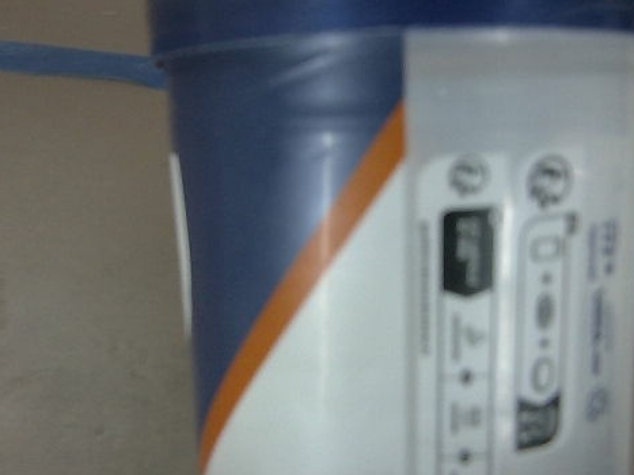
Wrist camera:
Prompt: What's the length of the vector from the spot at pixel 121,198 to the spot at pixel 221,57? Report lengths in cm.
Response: Around 12.9 centimeters.

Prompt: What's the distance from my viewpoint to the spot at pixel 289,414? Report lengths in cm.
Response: Around 9.2 centimeters.

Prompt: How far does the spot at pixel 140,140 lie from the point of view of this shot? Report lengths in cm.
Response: Around 20.4 centimeters.

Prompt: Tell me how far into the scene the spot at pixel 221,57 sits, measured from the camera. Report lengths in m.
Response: Around 0.088 meters.

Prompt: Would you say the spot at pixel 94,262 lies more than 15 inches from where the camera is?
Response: Nope.

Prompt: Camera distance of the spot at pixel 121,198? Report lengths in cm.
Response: Around 20.7 centimeters.

